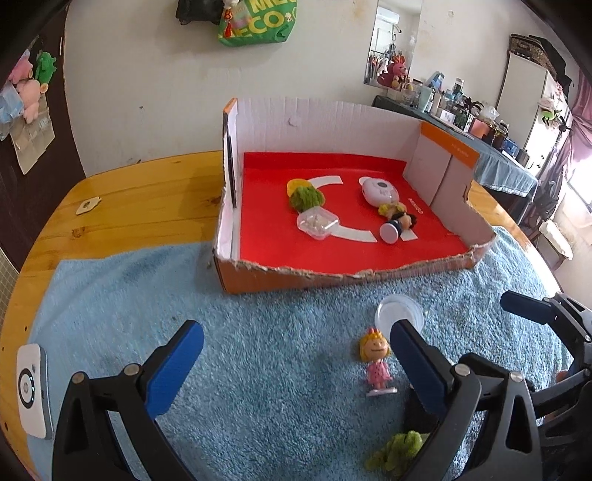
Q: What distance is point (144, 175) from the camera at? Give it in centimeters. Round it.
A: 30 centimeters
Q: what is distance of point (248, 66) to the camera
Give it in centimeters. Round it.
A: 81 centimeters
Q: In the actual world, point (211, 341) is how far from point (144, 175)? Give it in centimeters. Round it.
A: 32 centimeters
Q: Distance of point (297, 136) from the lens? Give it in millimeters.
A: 278 millimeters
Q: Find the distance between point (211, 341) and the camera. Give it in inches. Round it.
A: 6 inches
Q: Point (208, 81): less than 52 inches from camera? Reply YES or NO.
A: YES
